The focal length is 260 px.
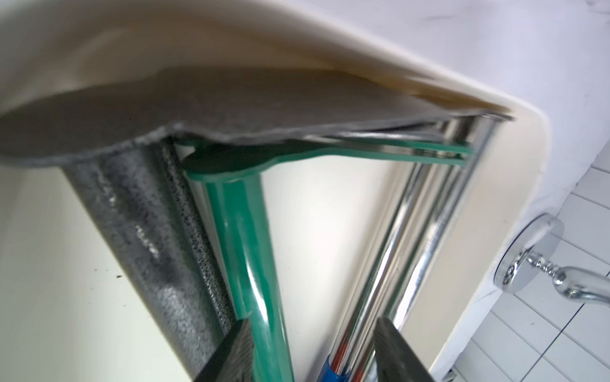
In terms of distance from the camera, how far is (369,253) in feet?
0.802

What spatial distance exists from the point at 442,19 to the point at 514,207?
126mm

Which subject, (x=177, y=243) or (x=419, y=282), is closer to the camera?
(x=177, y=243)

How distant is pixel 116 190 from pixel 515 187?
22.0cm

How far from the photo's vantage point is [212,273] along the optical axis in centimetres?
11.1

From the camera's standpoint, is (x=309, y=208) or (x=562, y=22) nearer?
(x=309, y=208)

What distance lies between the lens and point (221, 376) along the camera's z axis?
0.224 ft

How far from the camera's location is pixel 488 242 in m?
0.194

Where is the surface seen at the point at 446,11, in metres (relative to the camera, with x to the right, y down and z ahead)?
(0.091, -0.109, 0.167)

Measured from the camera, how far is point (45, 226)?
119 millimetres

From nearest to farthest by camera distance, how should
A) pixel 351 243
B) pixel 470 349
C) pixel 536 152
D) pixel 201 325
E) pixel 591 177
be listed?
pixel 201 325 < pixel 536 152 < pixel 351 243 < pixel 591 177 < pixel 470 349

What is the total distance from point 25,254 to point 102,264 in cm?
3.0

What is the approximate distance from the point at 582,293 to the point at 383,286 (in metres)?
0.424

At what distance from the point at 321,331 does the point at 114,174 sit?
24.6cm

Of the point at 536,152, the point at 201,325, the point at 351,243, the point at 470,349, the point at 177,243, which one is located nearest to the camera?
the point at 177,243

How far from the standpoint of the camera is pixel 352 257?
9.20 inches

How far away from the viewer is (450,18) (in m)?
0.170

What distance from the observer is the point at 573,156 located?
1.296 feet

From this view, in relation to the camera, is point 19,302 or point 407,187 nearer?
point 19,302

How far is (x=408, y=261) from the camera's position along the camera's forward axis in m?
0.184

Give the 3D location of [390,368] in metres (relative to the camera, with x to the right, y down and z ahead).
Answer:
(0.024, 0.046, 0.076)

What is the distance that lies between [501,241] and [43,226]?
0.267 meters

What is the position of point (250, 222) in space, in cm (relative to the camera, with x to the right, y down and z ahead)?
(-2.3, 1.3, 11.5)
